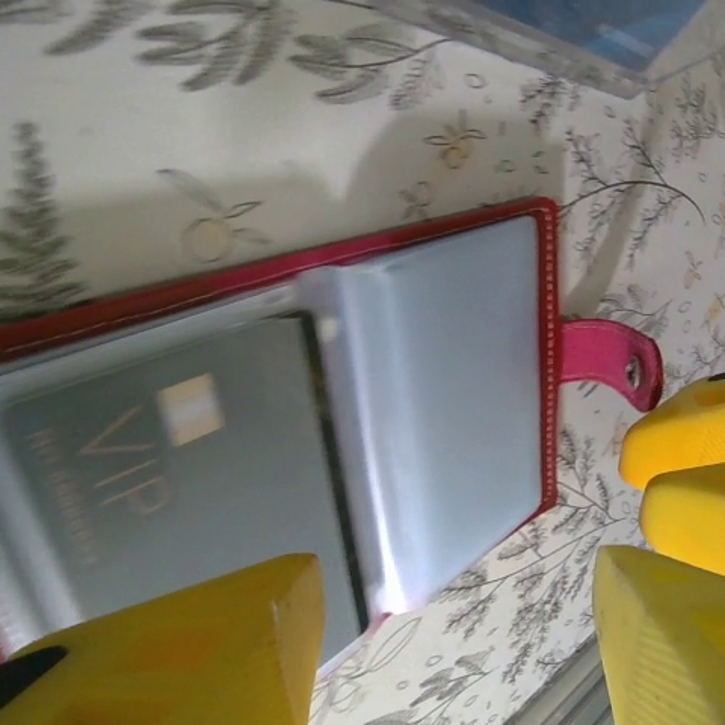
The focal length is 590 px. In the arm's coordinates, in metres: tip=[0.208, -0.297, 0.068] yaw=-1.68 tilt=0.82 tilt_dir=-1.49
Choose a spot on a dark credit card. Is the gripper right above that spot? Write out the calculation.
Dark credit card: at (141, 484)
Going straight down, the gripper lands at: (304, 484)
Offset right in the picture ~ -0.031 m
Offset up in the picture ~ 0.014 m
Picture right, in the arm's axes = (cos(yaw), sin(yaw)) = (cos(-1.68), sin(-1.68)) = (-0.109, -0.994)
Picture up, in the arm's axes = (-sin(yaw), cos(yaw)) = (0.994, -0.109)
Move = offset right * picture right + offset up * picture up = -0.031 * (-0.109, -0.994) + 0.014 * (0.994, -0.109) = (0.017, 0.029) m
New position = tip + move = (0.208, -0.297) + (0.017, 0.029) = (0.225, -0.268) m
Distance to move = sqrt(0.017**2 + 0.029**2) = 0.034 m
Lined up (within 0.02 m)? 0.034 >= 0.02, so no
